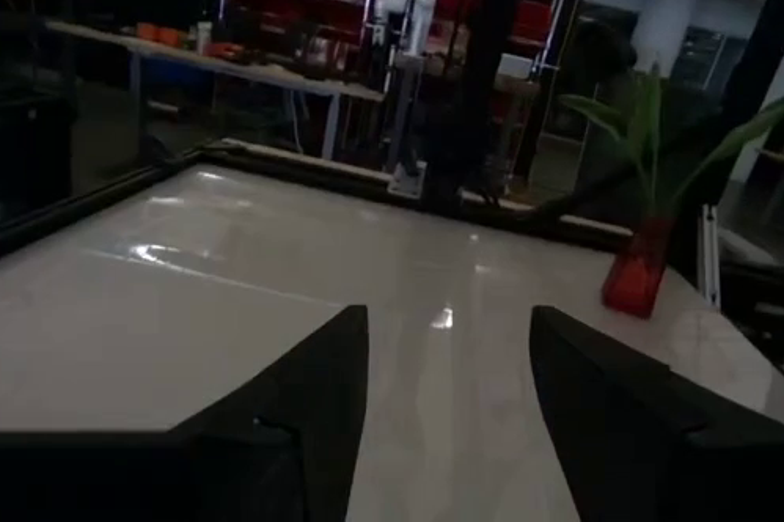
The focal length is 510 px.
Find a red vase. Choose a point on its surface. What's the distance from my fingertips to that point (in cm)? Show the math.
Where the fingertips would meet: at (454, 332), depth: about 11.0 cm
Red vase: at (632, 283), depth: about 56.1 cm
Ahead = object depth - fingertip depth = 56.1 - 11.0 = 45.1 cm
Right of the fingertips: about 23.9 cm
Down from the fingertips: about 2.5 cm
Total distance = sqrt(ahead^2 + right^2 + down^2) = sqrt(45.1^2 + 23.9^2 + 2.5^2) = 51.1 cm
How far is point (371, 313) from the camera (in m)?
0.462
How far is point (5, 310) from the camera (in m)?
0.362
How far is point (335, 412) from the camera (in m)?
0.075
